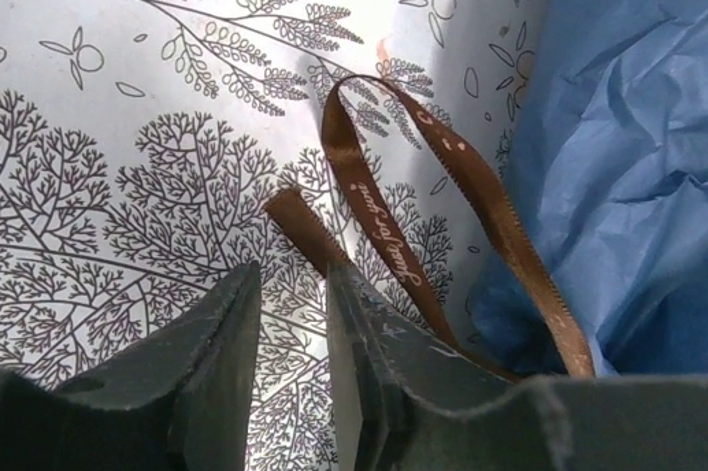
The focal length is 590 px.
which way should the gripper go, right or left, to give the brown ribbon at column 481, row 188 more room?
Left.
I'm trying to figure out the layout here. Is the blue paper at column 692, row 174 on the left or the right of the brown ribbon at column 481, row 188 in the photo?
Right.
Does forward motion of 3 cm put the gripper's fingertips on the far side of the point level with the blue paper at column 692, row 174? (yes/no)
Yes.
